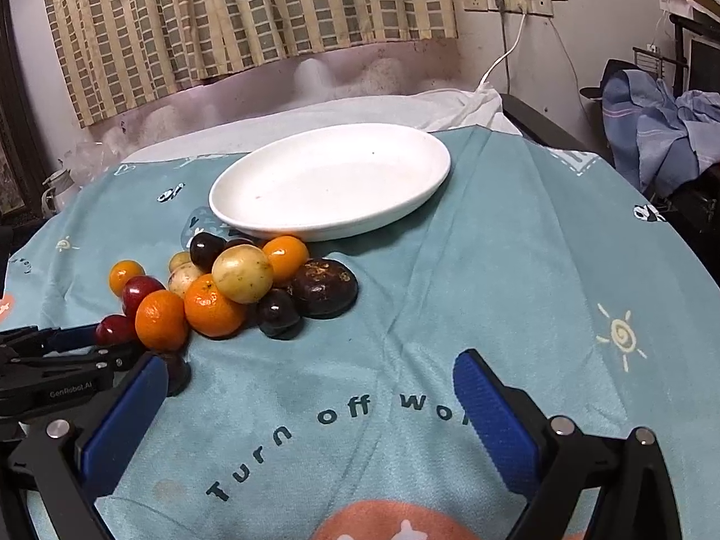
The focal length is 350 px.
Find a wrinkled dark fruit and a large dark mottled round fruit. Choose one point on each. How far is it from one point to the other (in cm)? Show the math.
Wrinkled dark fruit: at (277, 315), depth ~ 21.6 cm
Large dark mottled round fruit: at (324, 285), depth ~ 22.7 cm
Offset across the image ~ 3.5 cm
Depth offset = 22.7 - 21.6 = 1.1 cm
Distance = sqrt(offset across the image**2 + depth offset**2) = sqrt(3.5**2 + 1.1**2) = 3.7 cm
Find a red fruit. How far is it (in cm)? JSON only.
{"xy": [137, 287], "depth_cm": 24.8}
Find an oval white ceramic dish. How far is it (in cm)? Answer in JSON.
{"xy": [337, 181], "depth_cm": 38.1}
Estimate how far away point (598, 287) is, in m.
0.170
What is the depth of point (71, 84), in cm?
103.4
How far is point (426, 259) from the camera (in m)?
0.246
